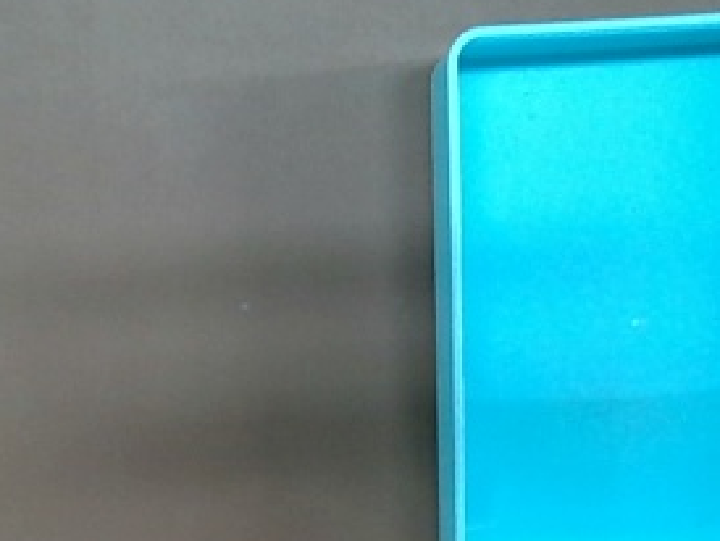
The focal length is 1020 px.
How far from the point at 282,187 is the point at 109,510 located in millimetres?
212

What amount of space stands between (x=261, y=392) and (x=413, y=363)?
87 mm

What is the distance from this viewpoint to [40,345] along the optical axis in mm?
552

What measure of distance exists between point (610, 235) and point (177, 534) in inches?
11.65

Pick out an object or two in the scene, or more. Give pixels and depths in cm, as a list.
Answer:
- bin (647,340): 58.5 cm

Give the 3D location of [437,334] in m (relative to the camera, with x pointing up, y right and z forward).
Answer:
(-0.036, 0.041, 0.562)

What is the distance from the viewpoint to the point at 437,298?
1.814ft

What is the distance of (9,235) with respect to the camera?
54.0cm

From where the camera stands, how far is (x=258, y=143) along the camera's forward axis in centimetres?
54.6

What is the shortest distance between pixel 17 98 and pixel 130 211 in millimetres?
84

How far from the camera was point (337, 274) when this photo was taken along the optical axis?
56.2cm

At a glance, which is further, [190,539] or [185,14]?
[190,539]

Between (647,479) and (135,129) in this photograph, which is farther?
(647,479)

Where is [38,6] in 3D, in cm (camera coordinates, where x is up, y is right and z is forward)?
(13.8, -16.8, 52.3)

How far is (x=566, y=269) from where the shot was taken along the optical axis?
0.573m

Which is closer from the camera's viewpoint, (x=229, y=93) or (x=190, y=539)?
(x=229, y=93)

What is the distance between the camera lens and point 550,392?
1.918ft

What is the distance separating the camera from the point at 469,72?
551 mm
